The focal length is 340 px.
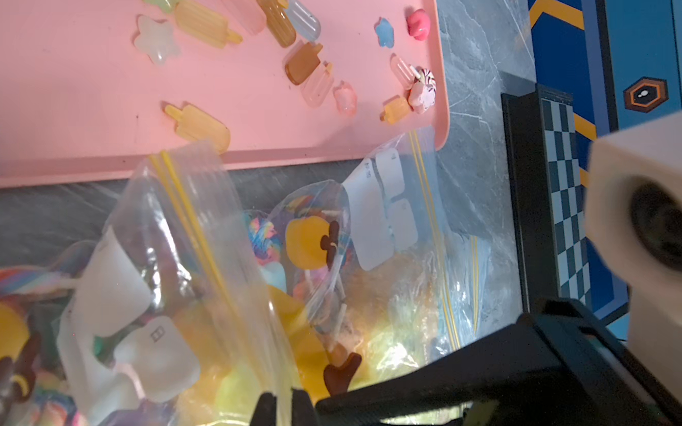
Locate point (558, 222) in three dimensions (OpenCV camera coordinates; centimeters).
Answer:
(25.7, 1.2, 46.7)

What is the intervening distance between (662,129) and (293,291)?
0.132 metres

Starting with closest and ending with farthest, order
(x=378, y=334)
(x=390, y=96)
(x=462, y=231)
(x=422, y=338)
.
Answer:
1. (x=378, y=334)
2. (x=422, y=338)
3. (x=390, y=96)
4. (x=462, y=231)

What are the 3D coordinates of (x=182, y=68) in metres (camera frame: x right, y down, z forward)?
(-0.080, -0.068, 0.162)

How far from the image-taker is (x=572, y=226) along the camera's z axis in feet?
1.681

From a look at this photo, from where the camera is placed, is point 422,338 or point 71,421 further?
point 422,338

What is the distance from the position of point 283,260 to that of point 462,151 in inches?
10.87

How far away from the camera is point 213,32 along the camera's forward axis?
0.576 ft

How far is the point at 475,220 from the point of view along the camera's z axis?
1.298 ft

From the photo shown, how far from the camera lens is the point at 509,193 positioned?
468 millimetres

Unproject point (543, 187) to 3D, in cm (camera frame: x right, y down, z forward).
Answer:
(23.3, -2.8, 45.2)

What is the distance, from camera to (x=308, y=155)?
8.70 inches

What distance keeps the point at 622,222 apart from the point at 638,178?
0.012 meters

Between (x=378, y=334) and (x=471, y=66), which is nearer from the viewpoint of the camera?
(x=378, y=334)

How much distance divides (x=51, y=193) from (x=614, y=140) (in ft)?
0.581

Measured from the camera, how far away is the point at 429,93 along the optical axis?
0.307 meters

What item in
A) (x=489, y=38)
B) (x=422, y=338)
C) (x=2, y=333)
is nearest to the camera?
(x=2, y=333)

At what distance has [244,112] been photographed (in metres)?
0.187

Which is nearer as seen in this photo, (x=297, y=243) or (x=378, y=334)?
(x=297, y=243)

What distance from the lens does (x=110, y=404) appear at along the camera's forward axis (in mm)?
93

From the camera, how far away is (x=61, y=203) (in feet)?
0.403

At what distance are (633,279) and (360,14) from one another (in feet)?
0.793

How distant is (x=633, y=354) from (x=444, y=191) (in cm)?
23.2
